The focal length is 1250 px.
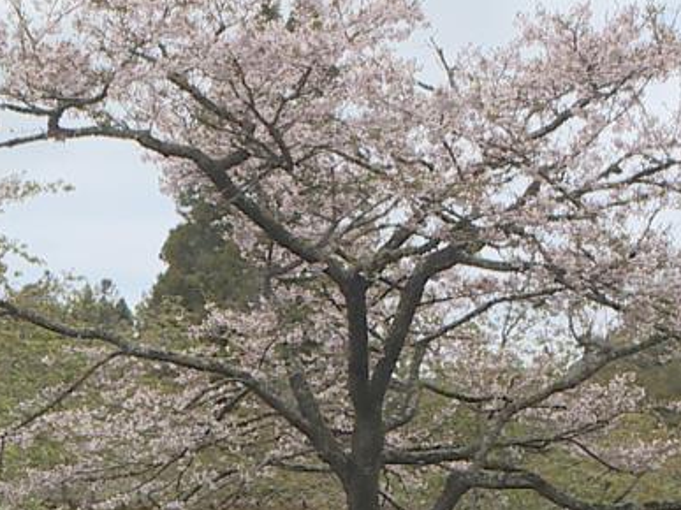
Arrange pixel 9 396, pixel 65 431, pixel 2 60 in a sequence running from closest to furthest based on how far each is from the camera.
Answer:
pixel 2 60
pixel 65 431
pixel 9 396

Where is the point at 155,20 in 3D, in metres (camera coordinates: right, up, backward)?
(-1.31, 1.67, -9.18)

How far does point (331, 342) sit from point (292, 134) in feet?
7.74

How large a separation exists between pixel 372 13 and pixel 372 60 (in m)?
0.40

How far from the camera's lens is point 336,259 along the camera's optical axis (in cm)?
985

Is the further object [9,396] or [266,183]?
[9,396]

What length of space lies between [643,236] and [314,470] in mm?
3933

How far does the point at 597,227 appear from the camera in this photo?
30.9 ft

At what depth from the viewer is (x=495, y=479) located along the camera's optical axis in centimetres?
1032

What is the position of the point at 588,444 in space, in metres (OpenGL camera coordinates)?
(2.27, -1.73, -11.19)

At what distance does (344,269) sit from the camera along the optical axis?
976cm

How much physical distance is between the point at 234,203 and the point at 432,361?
4.00m

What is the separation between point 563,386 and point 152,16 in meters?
4.13

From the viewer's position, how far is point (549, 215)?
9443 mm

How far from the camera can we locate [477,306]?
11404 millimetres

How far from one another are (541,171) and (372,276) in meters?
1.57

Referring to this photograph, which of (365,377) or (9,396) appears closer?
(365,377)

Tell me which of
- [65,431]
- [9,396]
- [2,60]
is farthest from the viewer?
[9,396]

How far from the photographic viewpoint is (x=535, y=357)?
40.7 ft

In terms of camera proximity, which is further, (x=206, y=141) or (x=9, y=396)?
(x=9, y=396)

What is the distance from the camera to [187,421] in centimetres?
1089

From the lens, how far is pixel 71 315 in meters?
19.0

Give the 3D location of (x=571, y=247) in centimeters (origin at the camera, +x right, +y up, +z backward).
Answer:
(176, 6, -945)
